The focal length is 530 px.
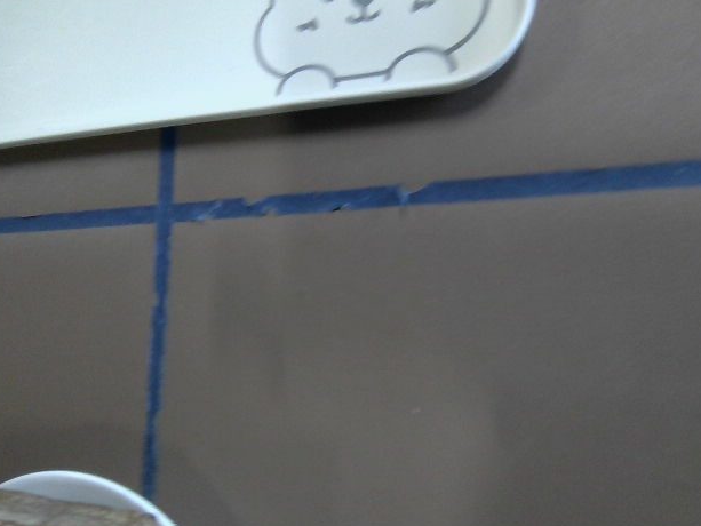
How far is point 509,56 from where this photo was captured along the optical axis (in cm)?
22.0

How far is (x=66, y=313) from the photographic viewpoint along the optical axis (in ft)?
0.956

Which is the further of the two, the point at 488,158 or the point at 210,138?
the point at 210,138

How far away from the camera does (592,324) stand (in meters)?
0.203

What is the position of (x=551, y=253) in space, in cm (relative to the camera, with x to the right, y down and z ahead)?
(8.1, -0.4, 21.1)

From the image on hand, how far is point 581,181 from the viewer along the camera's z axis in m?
0.211

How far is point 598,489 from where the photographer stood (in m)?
0.196

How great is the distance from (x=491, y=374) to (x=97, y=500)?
17.6 centimetres

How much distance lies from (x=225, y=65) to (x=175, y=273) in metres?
0.110

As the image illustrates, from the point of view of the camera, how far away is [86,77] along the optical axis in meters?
0.309

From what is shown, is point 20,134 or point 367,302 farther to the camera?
point 20,134

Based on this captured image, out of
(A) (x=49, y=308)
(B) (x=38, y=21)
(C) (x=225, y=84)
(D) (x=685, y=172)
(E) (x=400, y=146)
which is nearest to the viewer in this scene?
(D) (x=685, y=172)

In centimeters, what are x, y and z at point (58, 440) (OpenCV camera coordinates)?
(-15.5, 9.5, 28.2)

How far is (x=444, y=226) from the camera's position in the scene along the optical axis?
0.227 meters

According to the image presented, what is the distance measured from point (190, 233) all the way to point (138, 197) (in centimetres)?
4.0

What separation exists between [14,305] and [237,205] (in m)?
0.154

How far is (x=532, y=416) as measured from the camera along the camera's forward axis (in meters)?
0.207

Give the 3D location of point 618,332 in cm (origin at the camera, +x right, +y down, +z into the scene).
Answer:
(10.1, 2.6, 20.0)

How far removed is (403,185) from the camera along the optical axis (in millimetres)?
235

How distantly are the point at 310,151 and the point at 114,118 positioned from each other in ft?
0.397

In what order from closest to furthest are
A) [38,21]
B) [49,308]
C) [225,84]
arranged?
[225,84] → [49,308] → [38,21]

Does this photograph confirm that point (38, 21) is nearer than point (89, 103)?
No

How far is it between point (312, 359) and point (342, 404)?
0.94 inches
